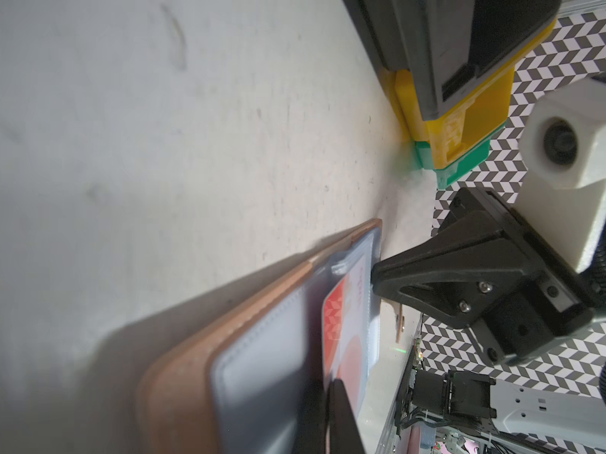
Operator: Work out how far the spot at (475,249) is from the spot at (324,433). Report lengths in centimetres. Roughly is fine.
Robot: 13cm.
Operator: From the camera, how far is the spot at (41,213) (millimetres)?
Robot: 32mm.
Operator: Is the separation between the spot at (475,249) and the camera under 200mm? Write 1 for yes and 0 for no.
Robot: 1
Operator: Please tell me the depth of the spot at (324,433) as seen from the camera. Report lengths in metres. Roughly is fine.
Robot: 0.06m.
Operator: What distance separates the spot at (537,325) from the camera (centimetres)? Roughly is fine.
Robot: 14cm.
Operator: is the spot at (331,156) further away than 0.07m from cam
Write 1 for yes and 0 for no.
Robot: 1
